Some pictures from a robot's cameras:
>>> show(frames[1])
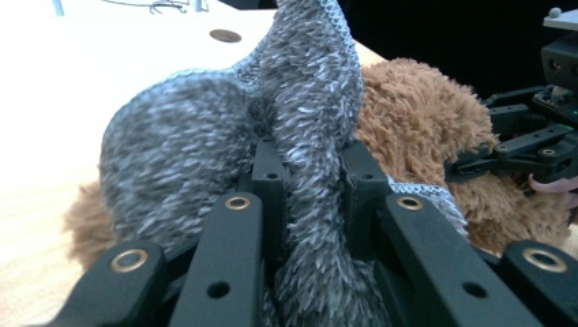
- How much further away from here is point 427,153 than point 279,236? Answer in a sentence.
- Behind point 279,236, at a greater camera distance, sits point 427,153, by 9.4 cm.
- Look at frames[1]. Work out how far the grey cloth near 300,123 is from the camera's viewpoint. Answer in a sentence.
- The scene depth at the grey cloth near 300,123 is 9.6 cm.
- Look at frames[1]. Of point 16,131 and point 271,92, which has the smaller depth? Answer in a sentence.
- Checking point 16,131 against point 271,92, the one with less depth is point 271,92.
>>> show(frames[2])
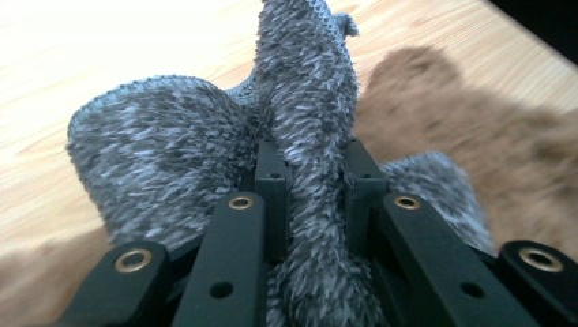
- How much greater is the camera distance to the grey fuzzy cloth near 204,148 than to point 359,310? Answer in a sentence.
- Seen from the camera, the grey fuzzy cloth near 204,148 lies further off than point 359,310 by about 3.3 cm.
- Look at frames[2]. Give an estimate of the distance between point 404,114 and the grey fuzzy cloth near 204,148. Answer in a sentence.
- Point 404,114 and the grey fuzzy cloth near 204,148 sit about 20.6 cm from each other.
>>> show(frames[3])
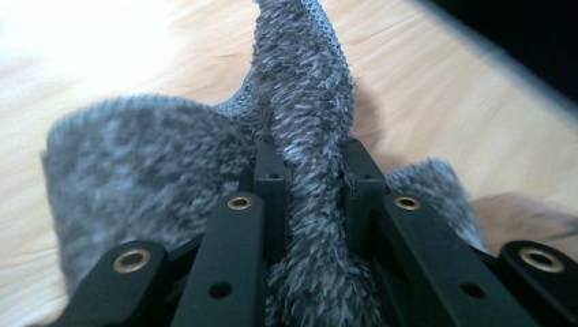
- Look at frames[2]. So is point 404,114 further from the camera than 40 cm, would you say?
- No
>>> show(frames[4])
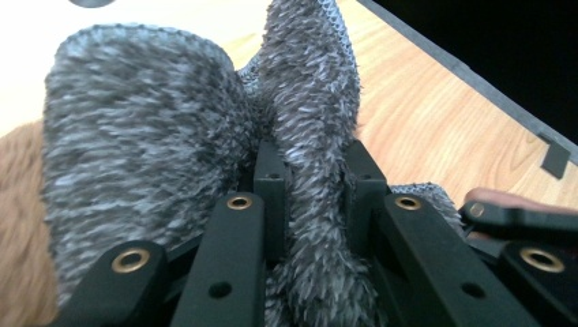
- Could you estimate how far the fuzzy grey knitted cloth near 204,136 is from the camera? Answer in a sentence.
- The depth of the fuzzy grey knitted cloth near 204,136 is 9.6 cm.
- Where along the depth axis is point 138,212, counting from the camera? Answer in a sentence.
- In camera coordinates, point 138,212 has a depth of 8.3 cm.
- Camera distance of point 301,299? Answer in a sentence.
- The camera sees point 301,299 at a depth of 8.0 cm.
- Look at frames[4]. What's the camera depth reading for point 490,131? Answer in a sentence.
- The distance between the lens and point 490,131 is 30.6 cm.
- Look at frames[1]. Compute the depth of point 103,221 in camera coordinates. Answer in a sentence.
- The camera is separated from point 103,221 by 19.7 cm.
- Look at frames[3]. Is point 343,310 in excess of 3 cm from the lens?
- Yes
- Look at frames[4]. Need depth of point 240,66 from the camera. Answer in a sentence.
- Point 240,66 sits 28.4 cm from the camera.
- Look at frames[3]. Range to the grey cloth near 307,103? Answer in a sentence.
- The grey cloth near 307,103 is at a depth of 10.1 cm.
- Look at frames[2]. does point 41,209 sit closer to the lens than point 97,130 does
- No
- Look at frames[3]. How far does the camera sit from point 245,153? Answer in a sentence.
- Point 245,153 appears at a camera distance of 12.4 cm.
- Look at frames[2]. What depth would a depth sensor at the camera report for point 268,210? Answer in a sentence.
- Point 268,210 sits 8.4 cm from the camera.
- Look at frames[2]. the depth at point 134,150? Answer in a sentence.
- The distance between the camera and point 134,150 comes out to 10.1 cm.
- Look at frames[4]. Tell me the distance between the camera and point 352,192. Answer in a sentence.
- The distance between the lens and point 352,192 is 8.4 cm.
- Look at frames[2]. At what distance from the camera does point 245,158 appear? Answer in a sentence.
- As far as I can tell, point 245,158 is 11.8 cm from the camera.
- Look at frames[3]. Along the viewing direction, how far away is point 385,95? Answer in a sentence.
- From the lens, point 385,95 is about 28.0 cm away.
